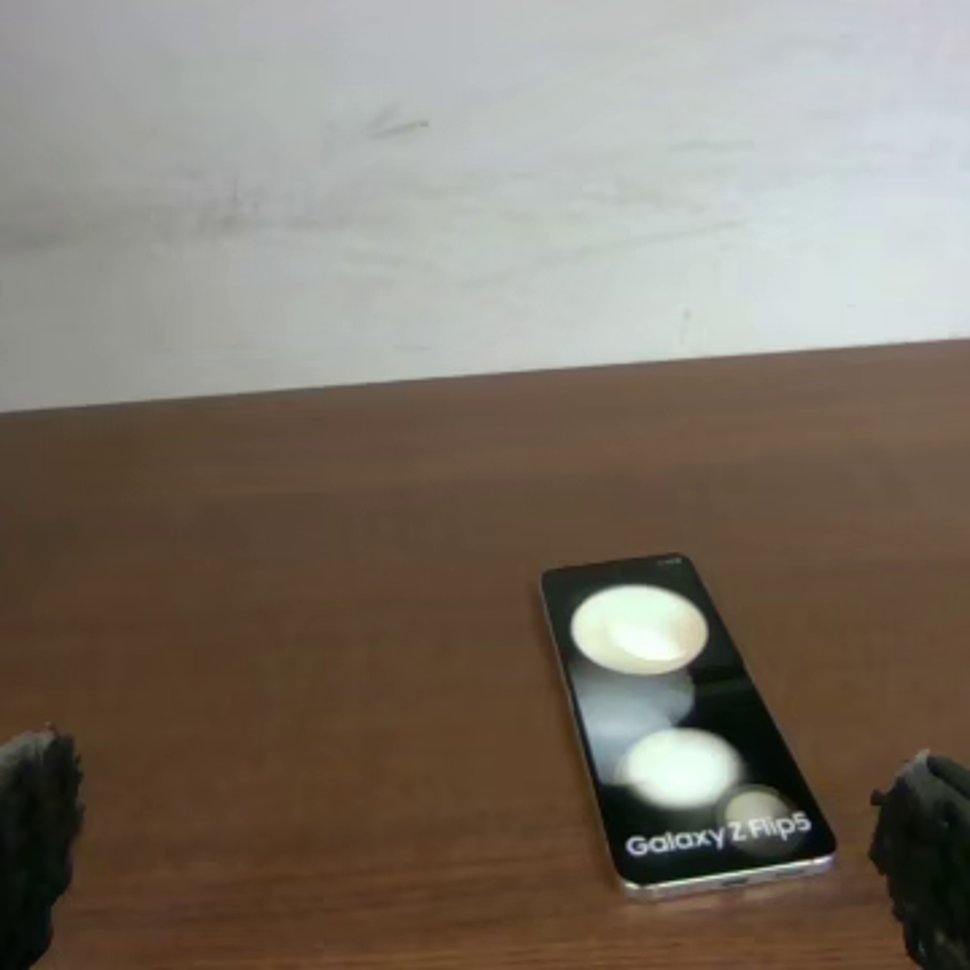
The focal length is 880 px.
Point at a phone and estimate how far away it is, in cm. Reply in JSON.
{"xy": [715, 820], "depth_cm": 28.2}
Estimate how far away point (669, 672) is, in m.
0.343
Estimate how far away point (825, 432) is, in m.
0.515
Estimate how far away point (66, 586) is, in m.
0.437
